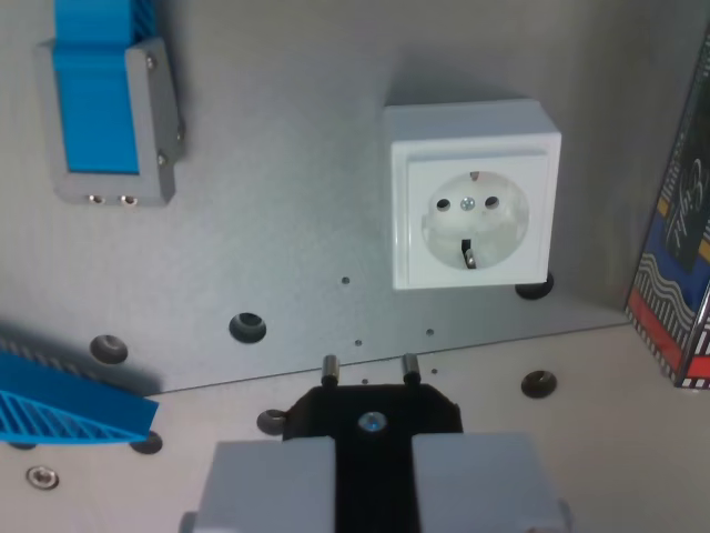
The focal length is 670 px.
true distance point (369, 137) to point (3, 364)	8.0 inches
point (216, 180) or point (449, 393) farther away	point (449, 393)
point (79, 402) distance from lens	12.7 inches
point (692, 471) depth value	15.2 inches
